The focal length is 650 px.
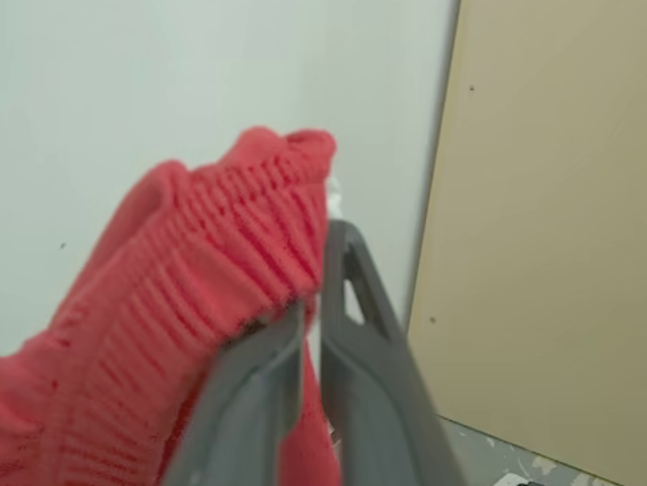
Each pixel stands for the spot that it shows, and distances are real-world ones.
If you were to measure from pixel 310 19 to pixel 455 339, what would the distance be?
2.484ft

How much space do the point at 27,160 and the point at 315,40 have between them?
19.86 inches

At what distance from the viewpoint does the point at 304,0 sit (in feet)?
2.976

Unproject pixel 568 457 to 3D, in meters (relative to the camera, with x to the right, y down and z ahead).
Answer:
(0.487, 0.425, 1.280)

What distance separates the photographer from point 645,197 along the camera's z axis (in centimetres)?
111.0

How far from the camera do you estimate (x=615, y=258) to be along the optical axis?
115.6 cm

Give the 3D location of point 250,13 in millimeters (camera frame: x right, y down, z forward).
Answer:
(-93, -299, 815)

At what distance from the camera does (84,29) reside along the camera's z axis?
0.612 metres

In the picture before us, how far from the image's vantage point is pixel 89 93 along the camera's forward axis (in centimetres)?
63.3

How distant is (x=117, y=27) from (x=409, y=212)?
79.3 centimetres

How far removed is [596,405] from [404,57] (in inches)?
29.80

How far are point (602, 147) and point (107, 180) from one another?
2.844 feet

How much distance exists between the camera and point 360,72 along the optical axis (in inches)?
42.03

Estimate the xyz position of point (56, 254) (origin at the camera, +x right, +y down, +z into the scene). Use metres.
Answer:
(-0.268, 0.012, 0.629)

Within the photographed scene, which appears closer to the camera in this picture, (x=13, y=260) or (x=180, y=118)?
(x=13, y=260)

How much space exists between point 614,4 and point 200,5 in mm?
739

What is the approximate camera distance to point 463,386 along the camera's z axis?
54.29 inches

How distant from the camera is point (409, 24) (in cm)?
118.4

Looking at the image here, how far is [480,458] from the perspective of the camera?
1.265 metres
